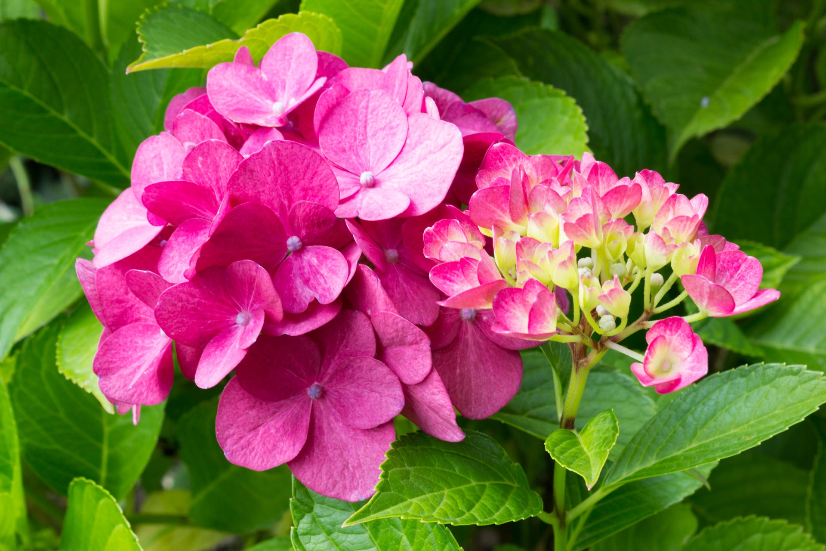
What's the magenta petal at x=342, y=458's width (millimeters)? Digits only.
24
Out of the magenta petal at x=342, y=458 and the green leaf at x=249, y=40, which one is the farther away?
green leaf
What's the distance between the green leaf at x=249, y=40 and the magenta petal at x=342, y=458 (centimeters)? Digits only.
12.8
